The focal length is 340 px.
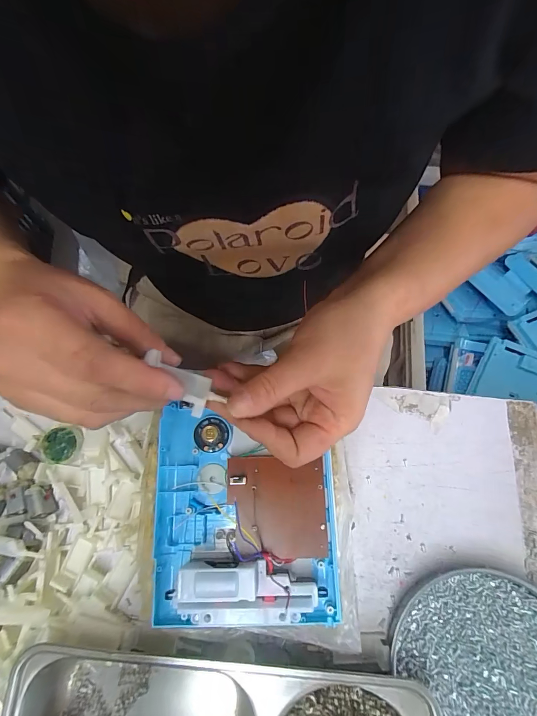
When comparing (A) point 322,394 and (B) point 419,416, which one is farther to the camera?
(B) point 419,416

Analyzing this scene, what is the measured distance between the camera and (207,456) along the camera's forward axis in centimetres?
27.0

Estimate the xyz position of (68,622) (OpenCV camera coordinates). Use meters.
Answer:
(-0.153, 0.203, 0.238)

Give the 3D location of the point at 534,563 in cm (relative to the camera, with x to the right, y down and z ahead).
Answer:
(21.5, 16.9, 26.4)

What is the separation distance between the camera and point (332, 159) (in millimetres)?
190

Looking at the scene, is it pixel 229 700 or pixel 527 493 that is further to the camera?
pixel 527 493

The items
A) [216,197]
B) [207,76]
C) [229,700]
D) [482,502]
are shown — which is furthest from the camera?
[482,502]

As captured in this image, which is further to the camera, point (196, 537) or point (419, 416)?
point (419, 416)

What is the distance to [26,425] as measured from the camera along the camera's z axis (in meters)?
0.310

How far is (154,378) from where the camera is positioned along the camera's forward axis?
17.5 cm

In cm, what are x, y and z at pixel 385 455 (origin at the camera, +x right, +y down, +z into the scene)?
(10.3, 9.0, 29.8)

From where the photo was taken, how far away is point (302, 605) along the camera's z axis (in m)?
0.210

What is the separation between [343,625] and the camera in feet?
0.722

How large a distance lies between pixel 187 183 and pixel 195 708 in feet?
1.162

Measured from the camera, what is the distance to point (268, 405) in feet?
0.646

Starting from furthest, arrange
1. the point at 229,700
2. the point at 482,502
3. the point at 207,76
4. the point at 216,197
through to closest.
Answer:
the point at 482,502, the point at 229,700, the point at 216,197, the point at 207,76

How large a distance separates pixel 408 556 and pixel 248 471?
151mm

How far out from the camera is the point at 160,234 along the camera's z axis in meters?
0.220

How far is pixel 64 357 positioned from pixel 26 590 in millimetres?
217

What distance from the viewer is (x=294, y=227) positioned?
227 mm

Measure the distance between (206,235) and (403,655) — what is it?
32.7 centimetres

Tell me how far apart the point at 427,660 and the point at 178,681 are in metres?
0.186

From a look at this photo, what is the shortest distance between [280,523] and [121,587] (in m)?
0.145
